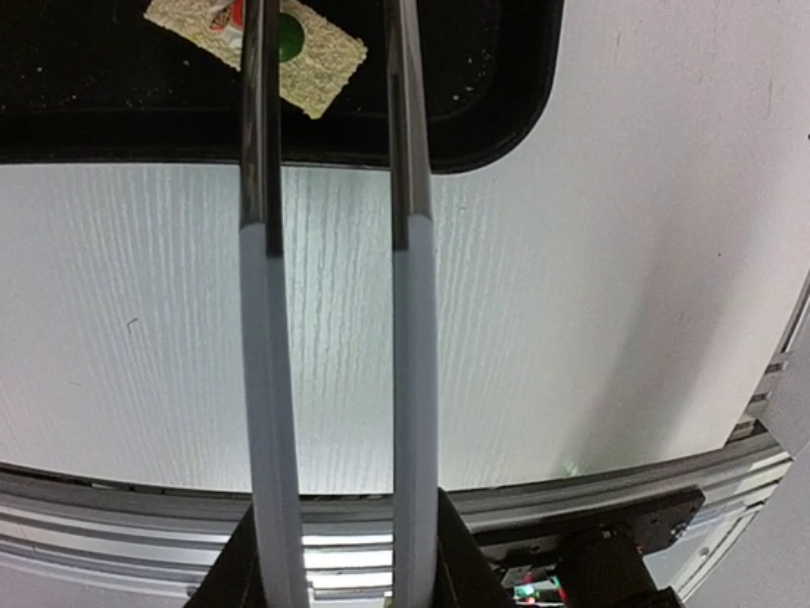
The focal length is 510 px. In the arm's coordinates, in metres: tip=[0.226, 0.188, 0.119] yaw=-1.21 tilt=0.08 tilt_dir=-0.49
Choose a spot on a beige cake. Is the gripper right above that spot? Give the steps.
Beige cake: at (314, 56)
Spot straight below the gripper: (332, 262)
Error right in the image: about -0.004 m
Error up in the image: about 0.083 m
Image right, in the arm's axes = (cos(yaw), sin(yaw)) = (cos(-1.21), sin(-1.21)) = (0.353, -0.936)
Image up, in the arm's axes = (-sin(yaw), cos(yaw)) = (0.936, 0.353)
Move = error right * image right + error up * image up = -0.004 * (0.353, -0.936) + 0.083 * (0.936, 0.353) = (0.076, 0.033) m
Goal = tip + move = (0.226, 0.188) + (0.076, 0.033) = (0.302, 0.221) m
Length of the move = sqrt(0.076^2 + 0.033^2) = 0.083 m
Lined up (within 0.02 m)? 0.083 >= 0.02, so no
